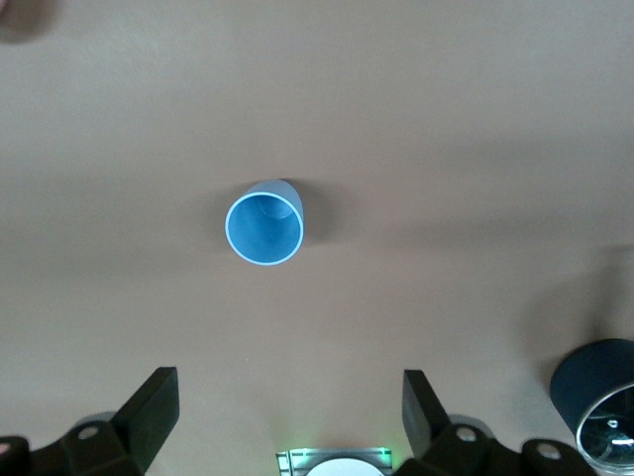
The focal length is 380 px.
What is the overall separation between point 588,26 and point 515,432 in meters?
0.584

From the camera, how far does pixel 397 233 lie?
48.8cm

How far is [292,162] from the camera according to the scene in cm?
45.7

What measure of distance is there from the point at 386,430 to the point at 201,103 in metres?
0.562

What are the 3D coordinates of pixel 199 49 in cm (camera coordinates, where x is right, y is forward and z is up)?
(-13.0, 41.2, 20.6)

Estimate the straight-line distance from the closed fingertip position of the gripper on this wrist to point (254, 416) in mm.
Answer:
519

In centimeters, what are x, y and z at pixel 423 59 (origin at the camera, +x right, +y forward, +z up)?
(11.2, 41.0, 19.4)

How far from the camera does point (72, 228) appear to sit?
0.499 metres

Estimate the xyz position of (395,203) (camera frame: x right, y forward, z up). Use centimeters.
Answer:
(9.4, 47.3, 4.4)

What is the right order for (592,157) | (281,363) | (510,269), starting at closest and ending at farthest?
(592,157)
(510,269)
(281,363)

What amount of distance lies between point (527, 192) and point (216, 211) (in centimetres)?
38.4

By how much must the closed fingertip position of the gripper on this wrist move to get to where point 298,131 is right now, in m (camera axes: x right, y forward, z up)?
(-0.013, 0.279, 0.185)

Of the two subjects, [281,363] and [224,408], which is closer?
[281,363]

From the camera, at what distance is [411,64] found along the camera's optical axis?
412mm

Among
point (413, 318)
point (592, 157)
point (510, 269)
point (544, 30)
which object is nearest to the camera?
point (544, 30)

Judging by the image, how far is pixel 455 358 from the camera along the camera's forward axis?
0.563 m

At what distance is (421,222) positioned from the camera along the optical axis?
482 mm

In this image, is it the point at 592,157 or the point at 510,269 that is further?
the point at 510,269

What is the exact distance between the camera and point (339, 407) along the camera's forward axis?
0.608m

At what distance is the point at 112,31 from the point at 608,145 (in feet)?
1.867

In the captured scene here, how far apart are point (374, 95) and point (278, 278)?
259 mm

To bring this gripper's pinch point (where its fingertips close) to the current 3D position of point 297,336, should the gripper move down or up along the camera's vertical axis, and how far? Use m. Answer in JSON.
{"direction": "down", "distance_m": 0.081}

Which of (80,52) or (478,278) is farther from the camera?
(478,278)

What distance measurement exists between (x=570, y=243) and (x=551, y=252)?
0.025m

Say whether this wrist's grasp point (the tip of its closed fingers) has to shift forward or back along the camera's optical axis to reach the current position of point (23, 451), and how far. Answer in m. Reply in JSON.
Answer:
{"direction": "back", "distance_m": 0.061}

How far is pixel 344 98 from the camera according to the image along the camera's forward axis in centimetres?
42.7

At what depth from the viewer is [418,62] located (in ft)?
1.348
